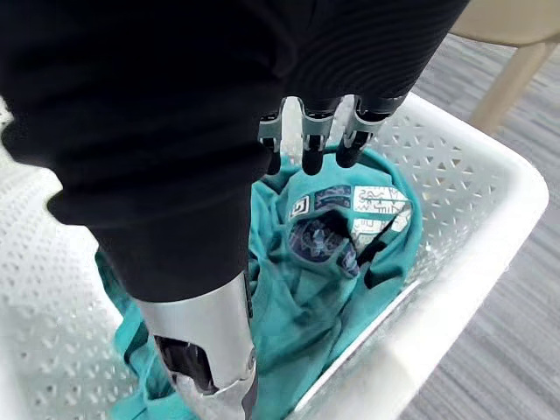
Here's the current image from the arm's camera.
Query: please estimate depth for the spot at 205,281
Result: It's about 6.2 cm away.
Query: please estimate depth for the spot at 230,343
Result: It's about 7.2 cm away.
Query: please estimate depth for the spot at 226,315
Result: It's about 6.9 cm away.
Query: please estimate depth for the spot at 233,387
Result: It's about 7.5 cm away.
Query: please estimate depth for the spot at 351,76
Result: It's about 7.0 cm away.
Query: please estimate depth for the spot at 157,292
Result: It's about 6.0 cm away.
